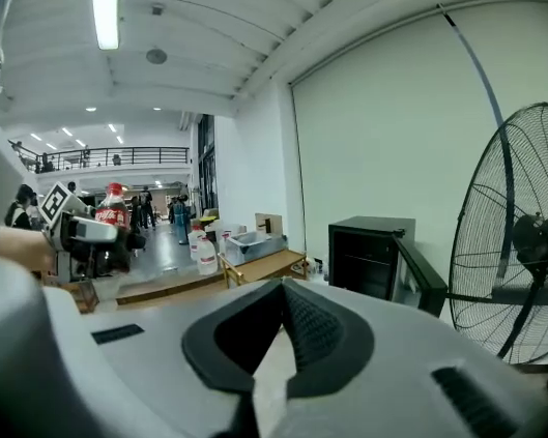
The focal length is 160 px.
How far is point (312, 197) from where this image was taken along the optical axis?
1.573 m

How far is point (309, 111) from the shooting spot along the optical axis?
137.4 cm

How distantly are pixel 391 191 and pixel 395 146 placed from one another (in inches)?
12.57

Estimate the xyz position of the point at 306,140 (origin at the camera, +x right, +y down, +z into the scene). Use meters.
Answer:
(0.335, -0.819, 1.494)

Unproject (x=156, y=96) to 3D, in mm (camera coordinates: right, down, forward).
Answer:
(-1677, -1677, 1523)

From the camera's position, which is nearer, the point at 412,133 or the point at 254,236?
the point at 412,133

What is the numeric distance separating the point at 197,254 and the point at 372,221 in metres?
2.169

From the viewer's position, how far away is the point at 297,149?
5.254 feet

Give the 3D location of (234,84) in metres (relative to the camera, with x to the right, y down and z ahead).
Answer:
(-0.579, -1.908, 1.746)

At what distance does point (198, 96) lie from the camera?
72.54 inches

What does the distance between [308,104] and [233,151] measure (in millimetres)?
1516

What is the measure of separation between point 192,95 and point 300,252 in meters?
2.679

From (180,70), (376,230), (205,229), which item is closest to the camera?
(376,230)

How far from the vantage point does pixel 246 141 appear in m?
2.060

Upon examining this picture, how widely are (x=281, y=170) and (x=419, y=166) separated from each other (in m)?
1.194

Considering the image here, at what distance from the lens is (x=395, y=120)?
79.7cm

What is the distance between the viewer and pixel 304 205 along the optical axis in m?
1.688

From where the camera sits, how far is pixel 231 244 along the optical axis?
154.2 centimetres

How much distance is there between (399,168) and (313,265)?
1.144 meters

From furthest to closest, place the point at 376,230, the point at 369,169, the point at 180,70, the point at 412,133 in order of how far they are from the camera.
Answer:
the point at 180,70 → the point at 369,169 → the point at 412,133 → the point at 376,230

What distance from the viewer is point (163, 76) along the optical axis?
50.82 inches

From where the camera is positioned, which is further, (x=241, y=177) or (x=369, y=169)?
(x=241, y=177)

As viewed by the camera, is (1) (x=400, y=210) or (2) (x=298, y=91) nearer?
(1) (x=400, y=210)
